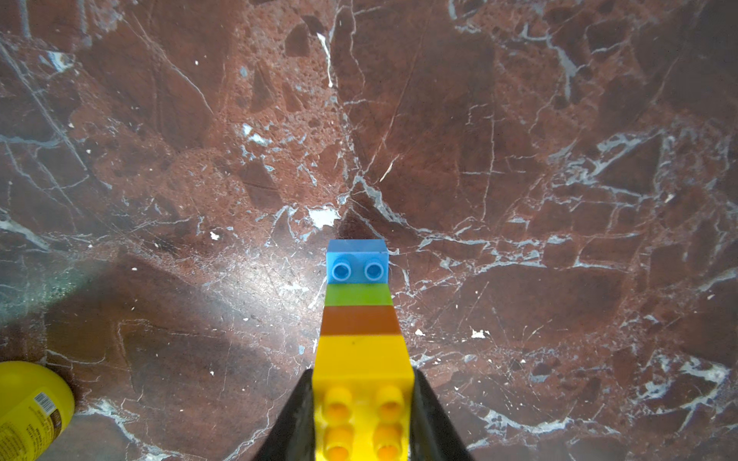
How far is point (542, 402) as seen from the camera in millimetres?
242

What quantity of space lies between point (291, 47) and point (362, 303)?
14.3cm

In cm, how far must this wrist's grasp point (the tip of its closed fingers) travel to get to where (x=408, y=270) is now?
11.0

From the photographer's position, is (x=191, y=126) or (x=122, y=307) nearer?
(x=191, y=126)

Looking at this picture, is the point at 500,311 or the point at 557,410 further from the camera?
the point at 557,410

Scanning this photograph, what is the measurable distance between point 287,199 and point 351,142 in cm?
5.6

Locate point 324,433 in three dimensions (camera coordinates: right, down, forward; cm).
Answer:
(-1.1, 5.7, 7.9)

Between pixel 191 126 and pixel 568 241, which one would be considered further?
pixel 568 241

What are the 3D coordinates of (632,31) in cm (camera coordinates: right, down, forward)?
(16.5, -11.4, 15.8)

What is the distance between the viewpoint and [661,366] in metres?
0.235

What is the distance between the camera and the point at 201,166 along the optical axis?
17.0 centimetres

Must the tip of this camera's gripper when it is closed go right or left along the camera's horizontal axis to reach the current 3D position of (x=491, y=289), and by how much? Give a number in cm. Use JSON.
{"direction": "right", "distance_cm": 10.3}

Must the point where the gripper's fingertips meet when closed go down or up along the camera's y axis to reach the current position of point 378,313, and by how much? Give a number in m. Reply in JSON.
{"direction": "up", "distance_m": 0.019}

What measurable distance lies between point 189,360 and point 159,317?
41mm

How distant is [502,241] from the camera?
0.193 metres

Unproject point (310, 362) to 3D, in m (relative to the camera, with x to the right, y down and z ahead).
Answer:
(-0.042, 0.102, 0.218)

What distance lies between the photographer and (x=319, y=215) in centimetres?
18.2

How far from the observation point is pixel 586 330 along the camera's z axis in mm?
220

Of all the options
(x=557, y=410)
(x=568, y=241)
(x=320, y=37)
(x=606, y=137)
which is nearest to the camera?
(x=320, y=37)

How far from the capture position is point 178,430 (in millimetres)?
232

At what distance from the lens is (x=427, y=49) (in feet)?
0.511

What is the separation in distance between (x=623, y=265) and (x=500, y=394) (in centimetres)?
14.2

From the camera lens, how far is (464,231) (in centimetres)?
19.0

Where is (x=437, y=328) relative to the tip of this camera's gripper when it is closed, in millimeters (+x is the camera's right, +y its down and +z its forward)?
(63, 23, 118)

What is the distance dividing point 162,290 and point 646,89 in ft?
1.171

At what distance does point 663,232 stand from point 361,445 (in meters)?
0.265

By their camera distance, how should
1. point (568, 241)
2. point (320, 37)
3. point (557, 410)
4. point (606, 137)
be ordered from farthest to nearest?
point (557, 410) > point (568, 241) > point (606, 137) > point (320, 37)
